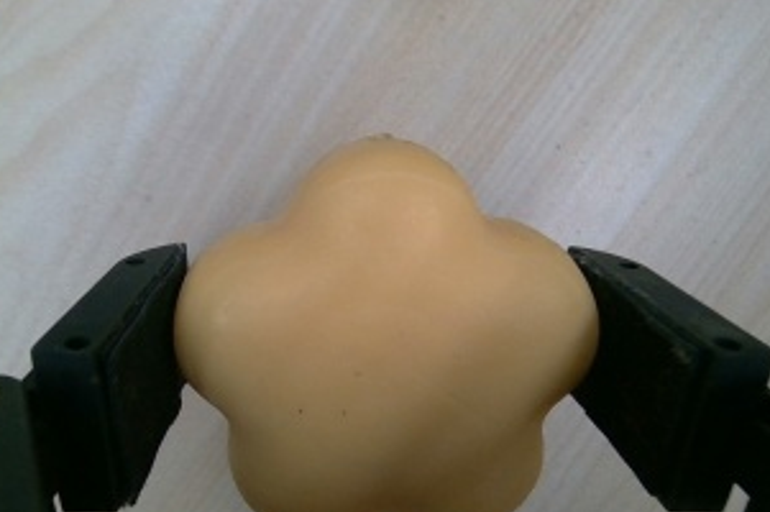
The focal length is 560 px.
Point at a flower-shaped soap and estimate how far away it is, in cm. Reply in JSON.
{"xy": [387, 318], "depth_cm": 6.9}
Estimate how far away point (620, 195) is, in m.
0.149
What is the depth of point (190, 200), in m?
0.148
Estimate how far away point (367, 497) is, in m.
0.074
